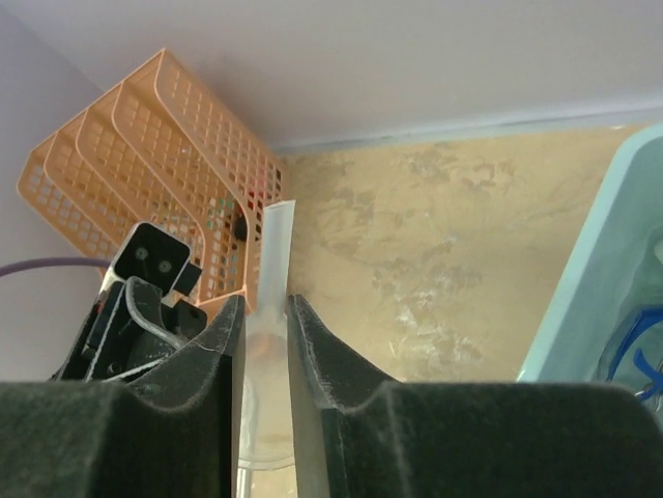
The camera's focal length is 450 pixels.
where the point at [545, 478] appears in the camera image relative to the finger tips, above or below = below
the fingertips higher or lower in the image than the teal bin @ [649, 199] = lower
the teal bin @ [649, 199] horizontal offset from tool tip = 0.273 metres right
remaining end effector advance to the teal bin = 0.150 metres
